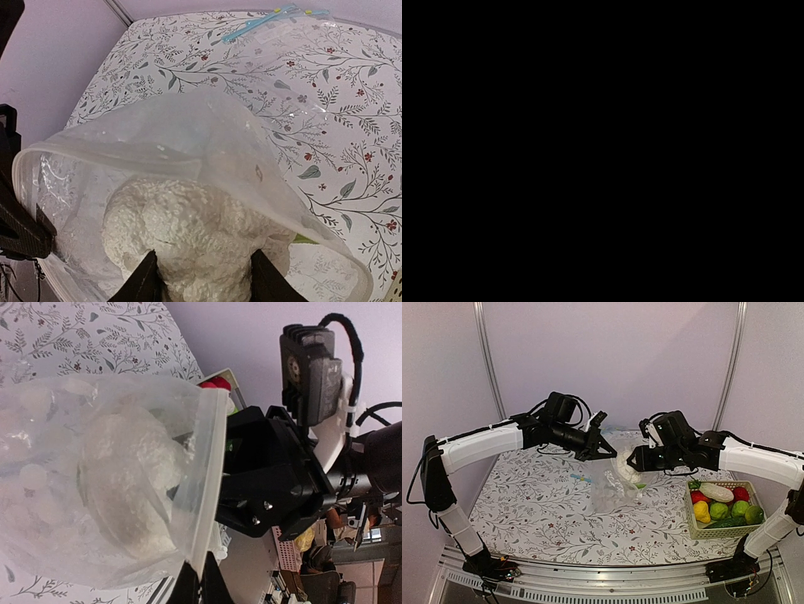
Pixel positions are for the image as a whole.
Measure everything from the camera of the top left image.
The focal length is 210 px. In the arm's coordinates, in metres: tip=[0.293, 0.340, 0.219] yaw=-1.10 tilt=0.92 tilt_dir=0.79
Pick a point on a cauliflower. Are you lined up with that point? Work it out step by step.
Cauliflower: pixel (188, 233)
Where the gripper would land if it went straight down: (204, 259)
Error right in the picture ≈ 0.003 m
Error up in the picture ≈ 0.013 m
Picture right, in the arm's axes = (cos(yaw), sin(yaw)) = (cos(-1.10), sin(-1.10)) = (0.454, -0.891)
Picture up, in the arm's axes = (-sin(yaw), cos(yaw)) = (0.891, 0.454)
Move = error right × picture right + error up × picture up = 0.003 × (0.454, -0.891) + 0.013 × (0.891, 0.454) = (0.013, 0.003) m
Target = tip + move = (0.293, 0.340) + (0.013, 0.003) = (0.306, 0.343) m
Distance to move = √(0.013² + 0.003²) = 0.013 m
Lined up (within 0.02 m)? 0.013 < 0.02, so yes
